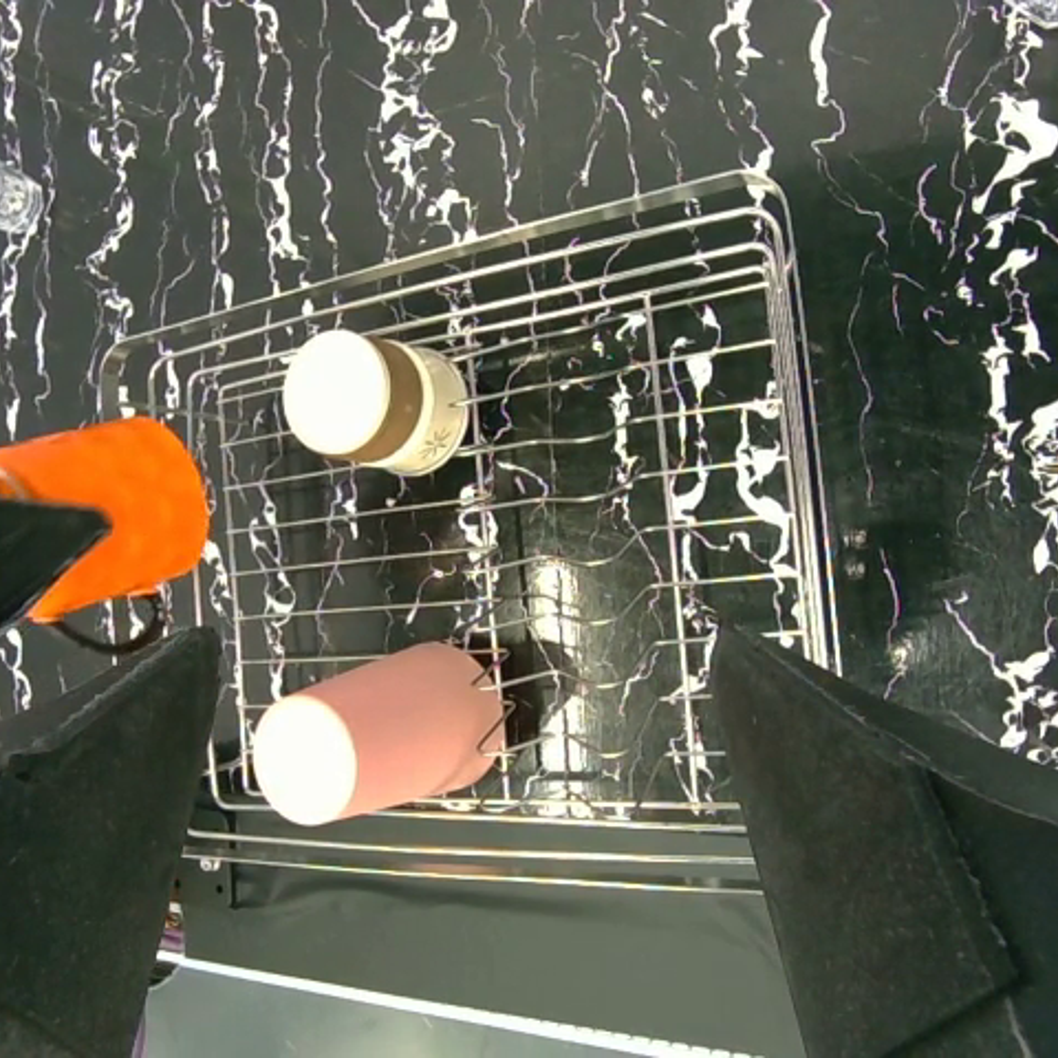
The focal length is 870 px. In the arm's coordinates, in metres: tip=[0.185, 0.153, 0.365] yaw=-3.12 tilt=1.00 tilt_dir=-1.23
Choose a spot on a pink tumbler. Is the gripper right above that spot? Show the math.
Pink tumbler: at (404, 728)
Where the gripper would land: (765, 606)
Gap right in the picture ≈ -0.157 m
Gap up in the picture ≈ -0.057 m
Picture right, in the arm's axes = (cos(yaw), sin(yaw)) = (cos(-3.12), sin(-3.12)) = (-1.000, -0.022)
Picture up, in the arm's axes = (-sin(yaw), cos(yaw)) = (0.022, -1.000)
Move = gap right × picture right + gap up × picture up = -0.157 × (-1.000, -0.022) + (-0.057) × (0.022, -1.000) = (0.156, 0.060) m
New position = tip + move = (0.185, 0.153) + (0.156, 0.060) = (0.341, 0.213) m
Distance to move = √(0.156² + 0.060²) = 0.167 m
Lined up (within 0.02 m)? 0.167 ≥ 0.02, so no
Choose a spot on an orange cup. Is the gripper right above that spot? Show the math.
Orange cup: at (128, 468)
Where the gripper would land: (765, 606)
Gap right in the picture ≈ -0.265 m
Gap up in the picture ≈ 0.072 m
Picture right, in the arm's axes = (cos(yaw), sin(yaw)) = (cos(-3.12), sin(-3.12)) = (-1.000, -0.022)
Picture up, in the arm's axes = (-sin(yaw), cos(yaw)) = (0.022, -1.000)
Move = gap right × picture right + gap up × picture up = -0.265 × (-1.000, -0.022) + 0.072 × (0.022, -1.000) = (0.267, -0.066) m
New position = tip + move = (0.185, 0.153) + (0.267, -0.066) = (0.452, 0.087) m
Distance to move = √(0.267² + (-0.066)²) = 0.275 m
Lined up (within 0.02 m)? 0.275 ≥ 0.02, so no
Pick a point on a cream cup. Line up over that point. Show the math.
Cream cup: at (373, 402)
Where the gripper would land: (765, 606)
Gap right in the picture ≈ -0.171 m
Gap up in the picture ≈ 0.107 m
Picture right, in the arm's axes = (cos(yaw), sin(yaw)) = (cos(-3.12), sin(-3.12)) = (-1.000, -0.022)
Picture up, in the arm's axes = (-sin(yaw), cos(yaw)) = (0.022, -1.000)
Move = gap right × picture right + gap up × picture up = -0.171 × (-1.000, -0.022) + 0.107 × (0.022, -1.000) = (0.173, -0.103) m
New position = tip + move = (0.185, 0.153) + (0.173, -0.103) = (0.358, 0.050) m
Distance to move = √(0.173² + (-0.103)²) = 0.201 m
Lined up before moving (within 0.02 m)? 0.201 ≥ 0.02, so no
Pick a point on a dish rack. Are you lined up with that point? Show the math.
Dish rack: at (629, 497)
Where the gripper would land: (765, 606)
Gap right in the picture ≈ -0.074 m
Gap up in the picture ≈ 0.064 m
Picture right, in the arm's axes = (cos(yaw), sin(yaw)) = (cos(-3.12), sin(-3.12)) = (-1.000, -0.022)
Picture up, in the arm's axes = (-sin(yaw), cos(yaw)) = (0.022, -1.000)
Move = gap right × picture right + gap up × picture up = -0.074 × (-1.000, -0.022) + 0.064 × (0.022, -1.000) = (0.075, -0.062) m
New position = tip + move = (0.185, 0.153) + (0.075, -0.062) = (0.260, 0.091) m
Distance to move = √(0.075² + (-0.062)²) = 0.097 m
Lined up (within 0.02 m)? 0.097 ≥ 0.02, so no
